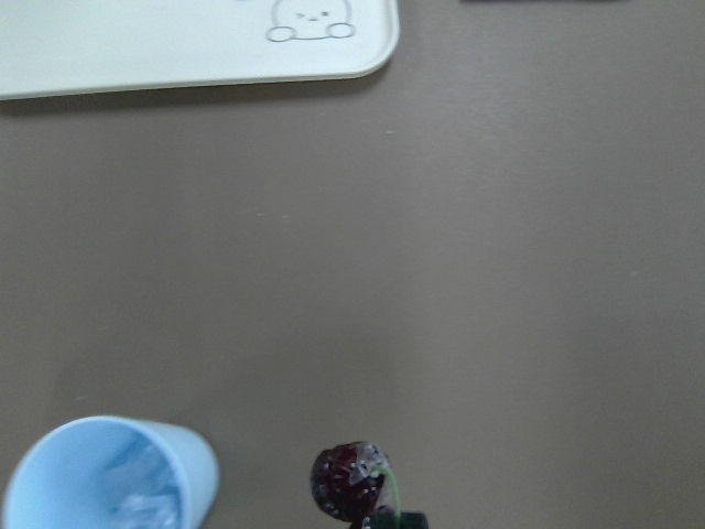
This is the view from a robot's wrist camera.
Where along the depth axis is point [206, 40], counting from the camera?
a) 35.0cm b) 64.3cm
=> a
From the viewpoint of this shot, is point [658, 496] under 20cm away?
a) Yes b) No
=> b
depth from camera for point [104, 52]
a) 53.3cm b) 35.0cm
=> b
